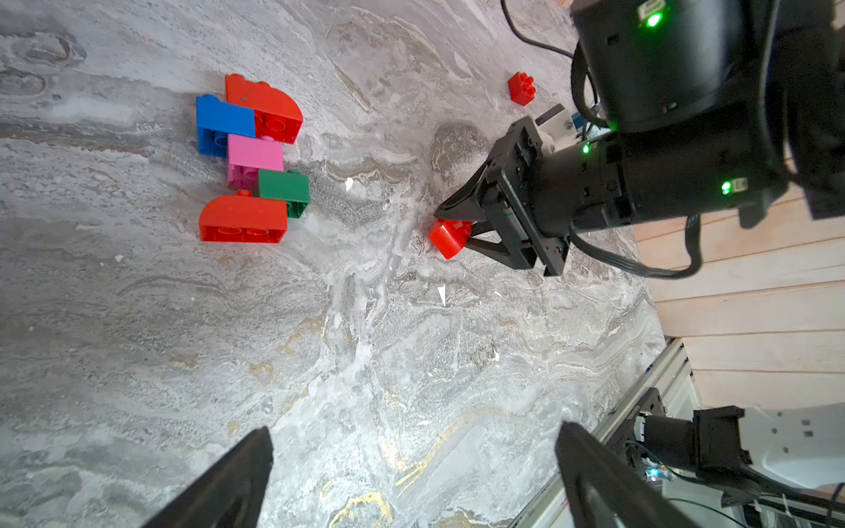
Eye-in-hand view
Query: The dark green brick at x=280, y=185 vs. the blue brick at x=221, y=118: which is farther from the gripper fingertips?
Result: The blue brick.
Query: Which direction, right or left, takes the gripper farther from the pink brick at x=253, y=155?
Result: Right.
